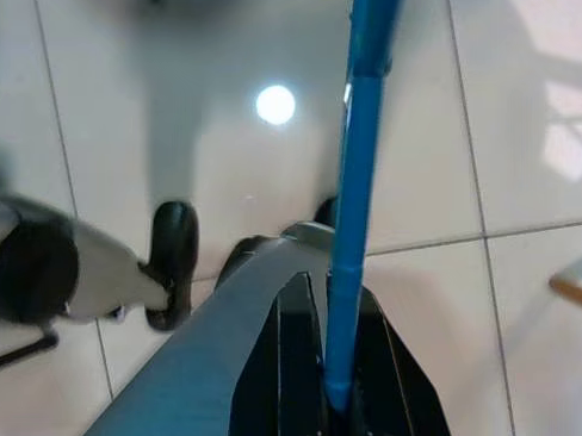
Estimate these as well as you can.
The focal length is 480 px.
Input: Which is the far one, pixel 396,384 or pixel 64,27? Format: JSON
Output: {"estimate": "pixel 64,27"}
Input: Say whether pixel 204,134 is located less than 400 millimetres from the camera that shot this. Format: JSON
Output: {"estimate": false}
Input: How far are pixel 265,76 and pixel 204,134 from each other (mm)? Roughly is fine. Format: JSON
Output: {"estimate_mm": 110}
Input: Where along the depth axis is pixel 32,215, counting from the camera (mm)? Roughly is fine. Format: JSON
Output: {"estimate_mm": 366}
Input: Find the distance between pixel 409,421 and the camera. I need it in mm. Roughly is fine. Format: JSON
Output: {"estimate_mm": 69}
